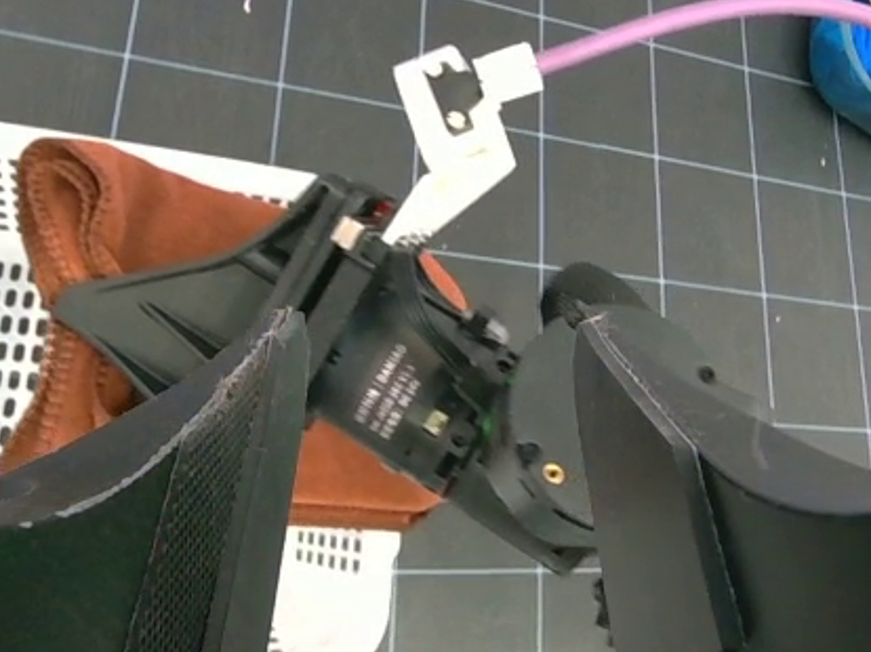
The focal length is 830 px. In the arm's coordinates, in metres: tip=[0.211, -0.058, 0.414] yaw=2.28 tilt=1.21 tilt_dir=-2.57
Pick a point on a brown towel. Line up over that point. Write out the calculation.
Brown towel: at (104, 213)
Where the gripper would land: (211, 447)
Error right in the image: about -0.067 m
Error up in the image: about 0.075 m
Image right, in the arm's axes = (cos(yaw), sin(yaw)) = (cos(2.28), sin(2.28)) = (-0.651, 0.759)
Image up, in the arm's axes = (-sin(yaw), cos(yaw)) = (-0.759, -0.651)
Move = error right * image right + error up * image up = -0.067 * (-0.651, 0.759) + 0.075 * (-0.759, -0.651) = (-0.013, -0.100) m
New position = tip + move = (0.211, -0.058) + (-0.013, -0.100) = (0.198, -0.158) m
Distance to move = sqrt((-0.013)^2 + (-0.100)^2) = 0.101 m
Lined up already (within 0.02 m)? 0.101 >= 0.02, so no
